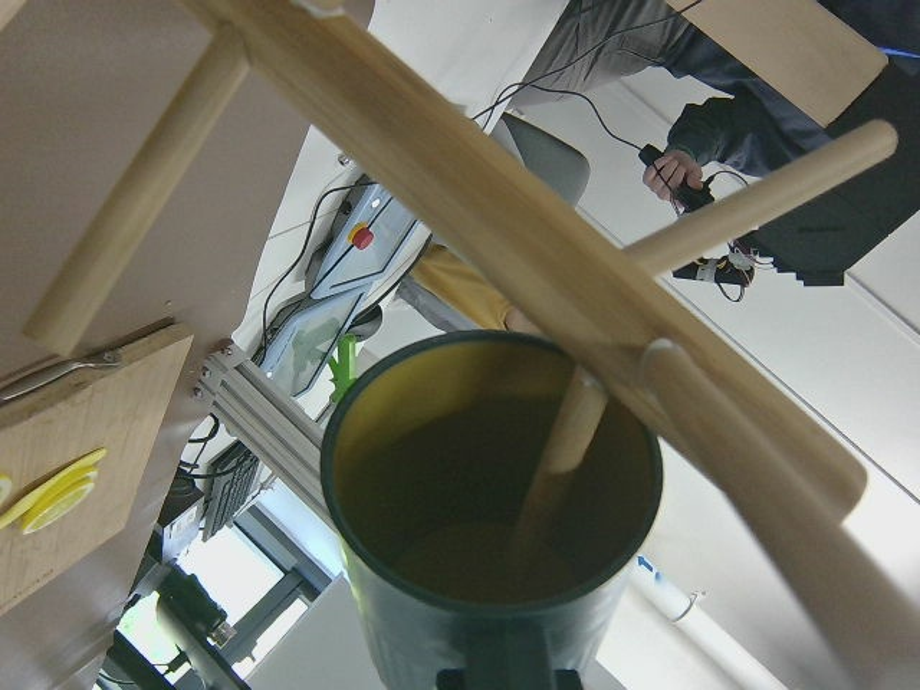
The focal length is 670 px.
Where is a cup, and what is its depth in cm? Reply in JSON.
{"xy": [436, 439], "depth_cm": 19.0}
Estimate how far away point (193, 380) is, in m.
0.59
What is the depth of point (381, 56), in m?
0.14
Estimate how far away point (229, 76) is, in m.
0.15
